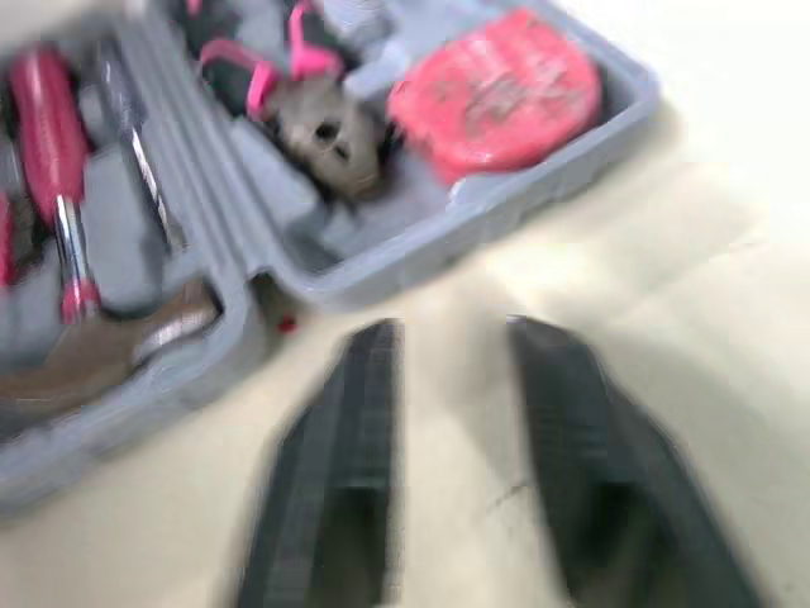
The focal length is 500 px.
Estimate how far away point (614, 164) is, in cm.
15.3
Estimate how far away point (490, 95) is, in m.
0.151
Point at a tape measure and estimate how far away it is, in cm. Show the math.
Location: (494, 94)
Edge pixels: (423, 150), (575, 45)
Apparent size = sqrt((575 - 423)^2 + (150 - 45)^2) = 185 px
Actual size ≈ 5.7 cm
Depth = focal length * actual size / apparent size = 500 * 5.7 / 185 = 15.4 cm
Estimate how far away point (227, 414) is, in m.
0.141
